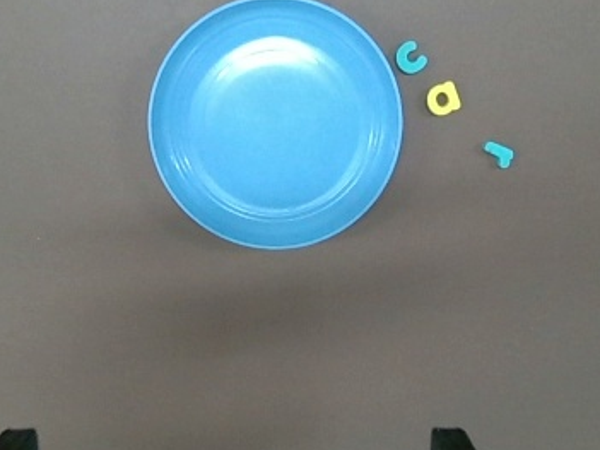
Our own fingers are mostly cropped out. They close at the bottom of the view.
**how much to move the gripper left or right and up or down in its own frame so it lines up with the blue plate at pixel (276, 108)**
Right: 0.7 centimetres / up: 9.7 centimetres

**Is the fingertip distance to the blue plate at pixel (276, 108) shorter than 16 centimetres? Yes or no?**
No

